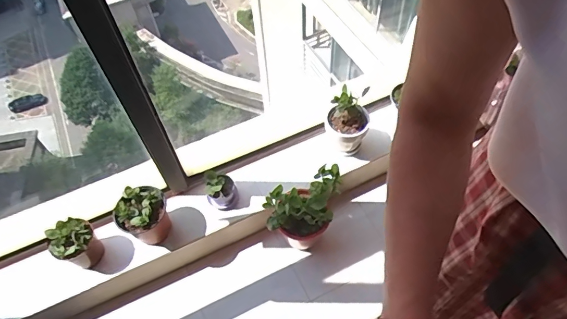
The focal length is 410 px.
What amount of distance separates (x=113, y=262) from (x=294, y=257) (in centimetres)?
53.2

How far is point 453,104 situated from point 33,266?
1.242 meters

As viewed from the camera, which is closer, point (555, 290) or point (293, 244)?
point (555, 290)

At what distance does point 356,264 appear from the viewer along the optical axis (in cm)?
126.7

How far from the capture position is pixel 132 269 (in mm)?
1158

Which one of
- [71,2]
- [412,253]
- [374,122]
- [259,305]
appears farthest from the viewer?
[374,122]

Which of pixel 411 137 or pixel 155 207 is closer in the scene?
pixel 411 137

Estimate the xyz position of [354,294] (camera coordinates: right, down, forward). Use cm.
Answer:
(21.0, 39.7, 121.3)

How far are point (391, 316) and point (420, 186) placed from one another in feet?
0.393

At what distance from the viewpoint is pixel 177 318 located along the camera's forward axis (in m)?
1.207

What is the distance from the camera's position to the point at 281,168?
138.8cm

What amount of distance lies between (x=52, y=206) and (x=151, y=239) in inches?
15.68

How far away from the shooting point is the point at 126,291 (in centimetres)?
121.0

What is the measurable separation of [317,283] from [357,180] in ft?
1.229

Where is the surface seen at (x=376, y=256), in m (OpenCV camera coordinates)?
(0.288, 0.299, 1.275)

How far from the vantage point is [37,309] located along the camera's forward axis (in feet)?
3.710

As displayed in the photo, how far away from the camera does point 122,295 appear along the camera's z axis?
1.210m

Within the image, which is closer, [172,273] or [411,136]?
[411,136]

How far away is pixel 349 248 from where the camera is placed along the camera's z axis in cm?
130.2

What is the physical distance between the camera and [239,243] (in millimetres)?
1301

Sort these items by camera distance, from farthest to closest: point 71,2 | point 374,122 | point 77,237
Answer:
point 374,122
point 77,237
point 71,2

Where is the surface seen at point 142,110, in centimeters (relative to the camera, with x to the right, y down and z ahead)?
(-37.6, -12.9, 109.4)

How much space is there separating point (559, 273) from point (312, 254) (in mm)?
918
